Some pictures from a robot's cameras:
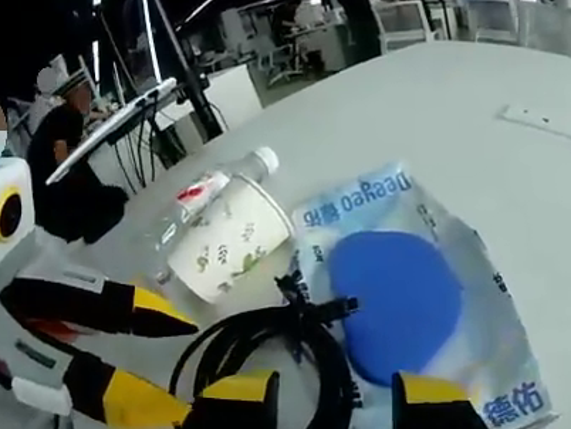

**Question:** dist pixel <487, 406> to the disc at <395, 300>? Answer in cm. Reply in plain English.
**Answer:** The vector from pixel <487, 406> to the disc at <395, 300> has a length of 8.0 cm.

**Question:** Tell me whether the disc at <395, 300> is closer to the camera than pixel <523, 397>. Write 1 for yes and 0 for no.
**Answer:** 0

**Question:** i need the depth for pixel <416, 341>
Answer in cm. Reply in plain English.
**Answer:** The photo places pixel <416, 341> at a depth of 13.1 cm.

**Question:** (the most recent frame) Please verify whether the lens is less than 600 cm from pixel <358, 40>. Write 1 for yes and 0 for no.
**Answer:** 1

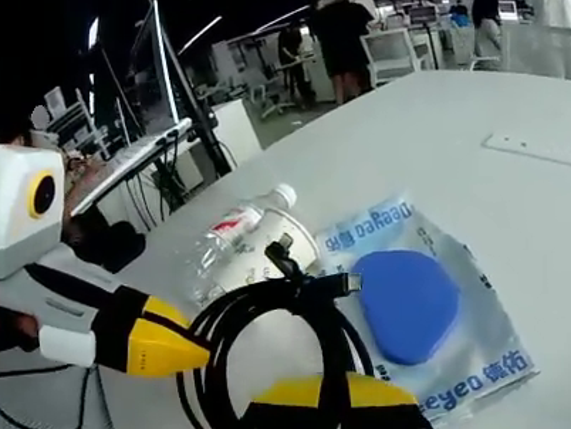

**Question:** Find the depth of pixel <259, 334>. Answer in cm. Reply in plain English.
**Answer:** Pixel <259, 334> sits 24.3 cm from the camera.

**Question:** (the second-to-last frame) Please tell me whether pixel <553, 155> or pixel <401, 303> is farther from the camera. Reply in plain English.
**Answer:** Of pixel <553, 155> and pixel <401, 303>, the more remote from the camera is pixel <553, 155>.

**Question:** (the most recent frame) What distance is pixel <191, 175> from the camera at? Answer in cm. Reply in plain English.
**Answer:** The depth of pixel <191, 175> is 219.5 cm.

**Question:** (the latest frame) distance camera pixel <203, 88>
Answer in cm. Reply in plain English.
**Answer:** Pixel <203, 88> has a depth from the camera of 511.3 cm.

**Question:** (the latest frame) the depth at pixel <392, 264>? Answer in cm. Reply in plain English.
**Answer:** Relative to the camera, pixel <392, 264> sits at a depth of 23.4 cm.

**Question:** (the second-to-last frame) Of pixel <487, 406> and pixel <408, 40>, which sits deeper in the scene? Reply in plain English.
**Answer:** Of pixel <487, 406> and pixel <408, 40>, the one with the larger depth is pixel <408, 40>.

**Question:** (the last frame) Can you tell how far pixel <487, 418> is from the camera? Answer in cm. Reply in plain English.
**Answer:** Measured from the camera, pixel <487, 418> is 11.3 cm away.

